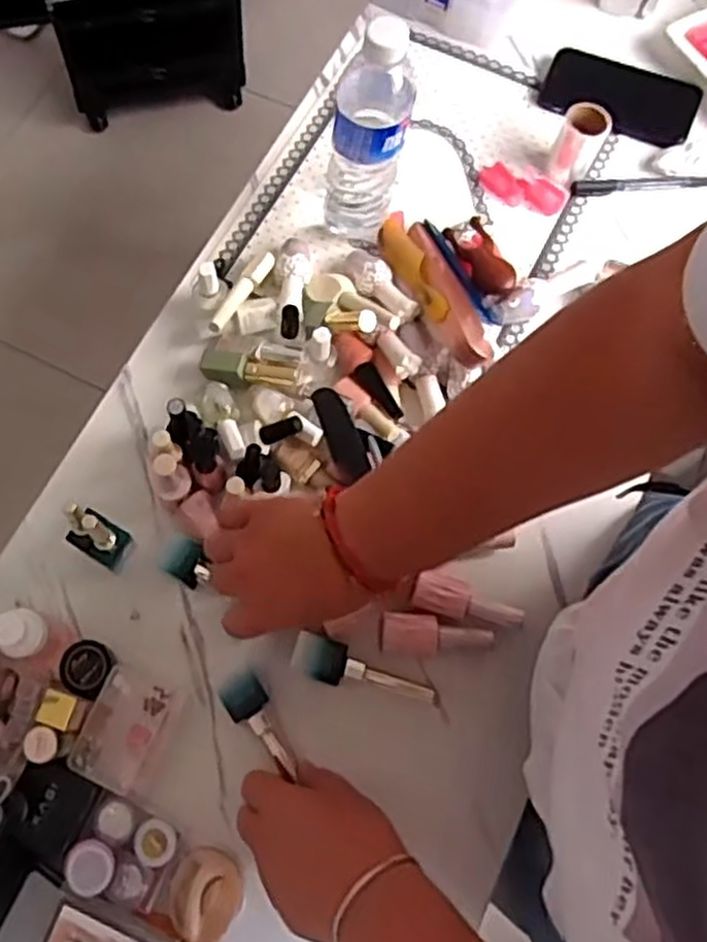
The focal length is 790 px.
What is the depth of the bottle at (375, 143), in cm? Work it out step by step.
Edge pixels: (391, 15), (349, 240)
Real size: about 19.4 cm
Size in pixels = sqrt((391 - 349)^2 + (240 - 15)^2) = 229 px
Depth = focal length * real size / size in pixels = 790 * 19.4 / 229 = 66.9 cm
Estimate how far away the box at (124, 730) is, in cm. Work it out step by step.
Edge pixels: (149, 680), (99, 785)
Real size: about 8.6 cm
Size in pixels = sqrt((149 - 99)^2 + (785 - 680)^2) = 116 px
Depth = focal length * real size / size in pixels = 790 * 8.6 / 116 = 58.6 cm
